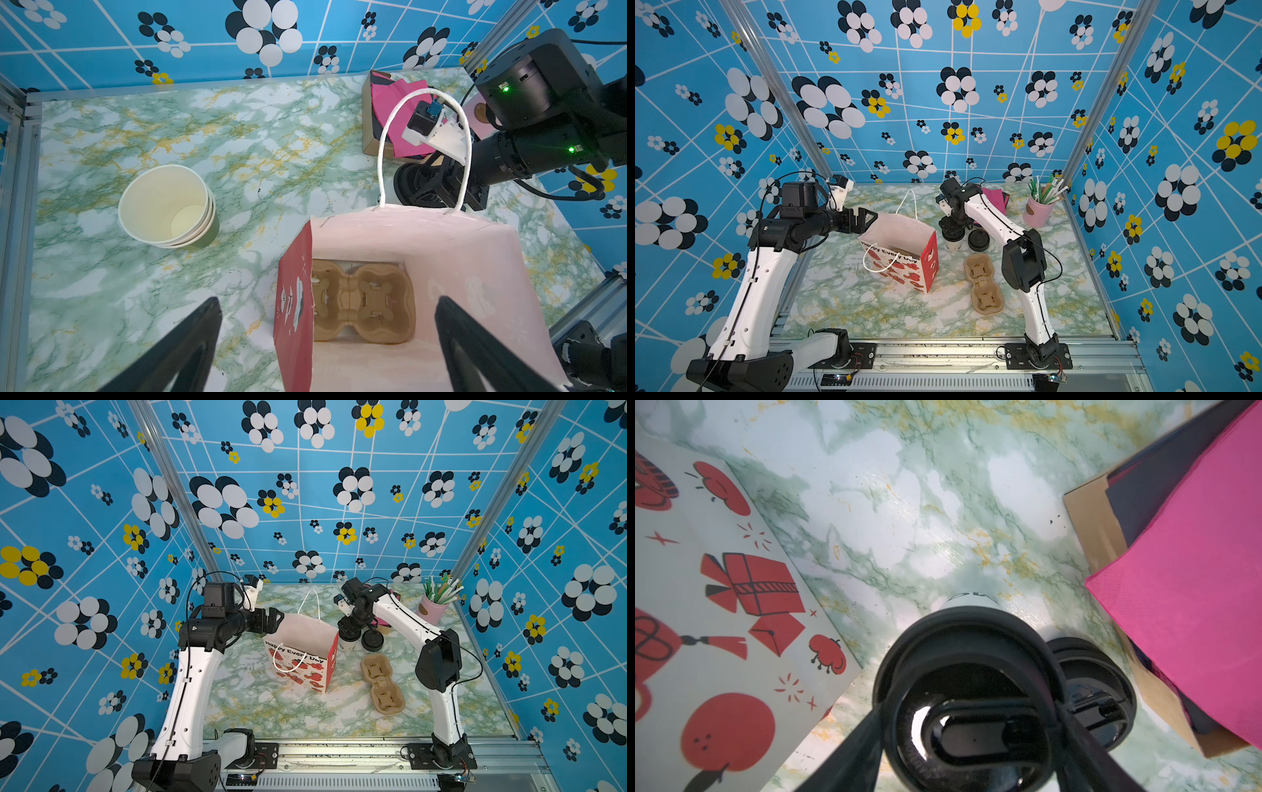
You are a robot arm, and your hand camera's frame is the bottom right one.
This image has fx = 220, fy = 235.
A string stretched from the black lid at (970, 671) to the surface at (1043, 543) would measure 14.2 cm.
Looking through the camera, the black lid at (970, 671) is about 8.2 cm away.
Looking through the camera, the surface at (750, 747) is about 11.2 cm away.
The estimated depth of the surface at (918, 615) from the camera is 20.6 cm.
